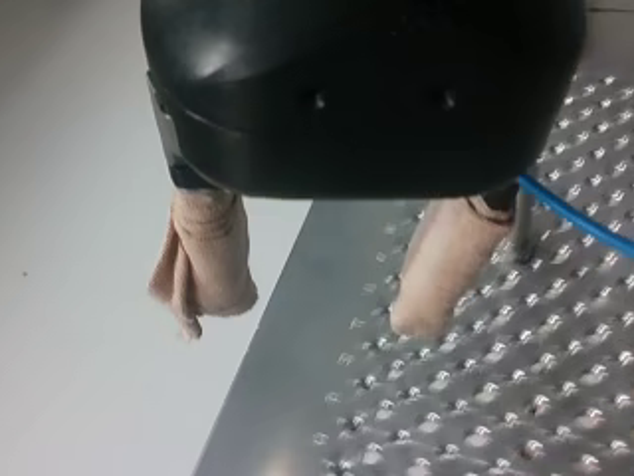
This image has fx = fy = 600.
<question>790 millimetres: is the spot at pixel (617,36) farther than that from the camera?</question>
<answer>no</answer>
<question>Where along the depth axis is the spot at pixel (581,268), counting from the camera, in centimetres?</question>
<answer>29.0 centimetres</answer>
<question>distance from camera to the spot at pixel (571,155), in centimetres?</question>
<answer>33.4 centimetres</answer>
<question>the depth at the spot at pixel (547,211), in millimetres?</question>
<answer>315 millimetres</answer>
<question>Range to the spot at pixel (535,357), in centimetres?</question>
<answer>26.6 centimetres</answer>
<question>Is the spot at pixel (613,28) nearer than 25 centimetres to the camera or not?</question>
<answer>no</answer>
